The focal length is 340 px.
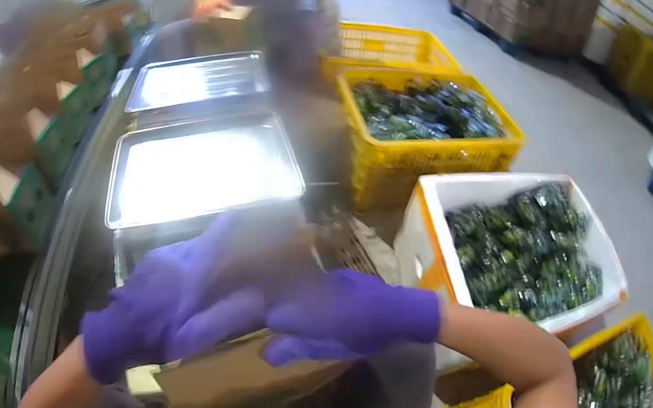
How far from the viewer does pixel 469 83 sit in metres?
1.114

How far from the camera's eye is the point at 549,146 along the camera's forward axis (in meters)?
1.300

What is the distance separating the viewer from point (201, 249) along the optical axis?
24.4 centimetres

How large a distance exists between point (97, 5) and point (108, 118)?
44.9cm

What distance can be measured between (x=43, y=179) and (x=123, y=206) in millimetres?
205

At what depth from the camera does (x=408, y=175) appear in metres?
0.948

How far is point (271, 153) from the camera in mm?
594

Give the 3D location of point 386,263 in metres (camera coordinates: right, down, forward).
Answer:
(0.181, 0.180, 0.978)

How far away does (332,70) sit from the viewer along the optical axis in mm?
1067

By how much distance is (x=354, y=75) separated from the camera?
0.966 m

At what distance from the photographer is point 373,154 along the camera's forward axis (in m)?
0.852

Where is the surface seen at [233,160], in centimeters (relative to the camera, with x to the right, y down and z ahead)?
(-16.5, -7.7, 57.6)

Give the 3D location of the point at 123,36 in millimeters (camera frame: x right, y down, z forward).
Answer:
(-645, -529, 823)

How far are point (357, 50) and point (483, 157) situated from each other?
827mm

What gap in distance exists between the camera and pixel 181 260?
231mm
